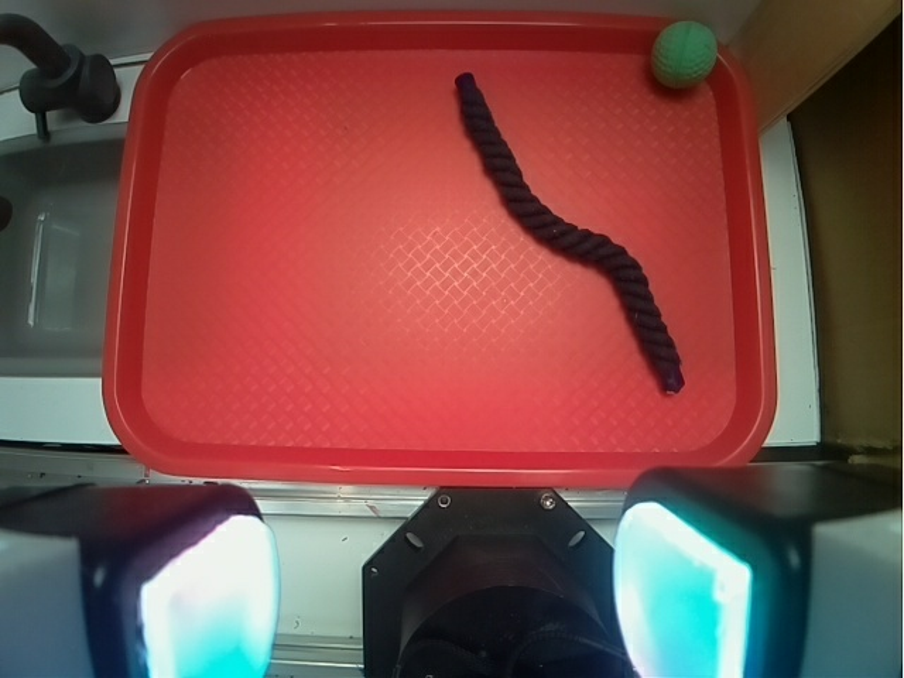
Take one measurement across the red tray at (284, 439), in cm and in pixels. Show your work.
Physical size: about 41.4 cm
Opposite edges: (114, 246), (766, 252)
Apparent size = sqrt((766 - 114)^2 + (252 - 246)^2) = 652 px
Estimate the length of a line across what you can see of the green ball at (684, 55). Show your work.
Physical size: about 4.0 cm
Opposite edges: (651, 55), (716, 55)
Apparent size = 716 - 651 = 65 px
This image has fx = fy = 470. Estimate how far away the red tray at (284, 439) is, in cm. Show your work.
Depth = focal length * physical size / apparent size = 470 * 41.4 / 652 = 29.8 cm
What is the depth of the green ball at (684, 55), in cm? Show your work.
Depth = focal length * physical size / apparent size = 470 * 4.0 / 65 = 28.9 cm
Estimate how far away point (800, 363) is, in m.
0.287
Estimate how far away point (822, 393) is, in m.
0.284
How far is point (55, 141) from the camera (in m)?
0.318
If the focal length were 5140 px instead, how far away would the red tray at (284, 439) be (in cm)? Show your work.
Depth = focal length * physical size / apparent size = 5140 * 41.4 / 652 = 326.4 cm
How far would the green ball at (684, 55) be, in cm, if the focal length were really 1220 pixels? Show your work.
Depth = focal length * physical size / apparent size = 1220 * 4.0 / 65 = 75.1 cm
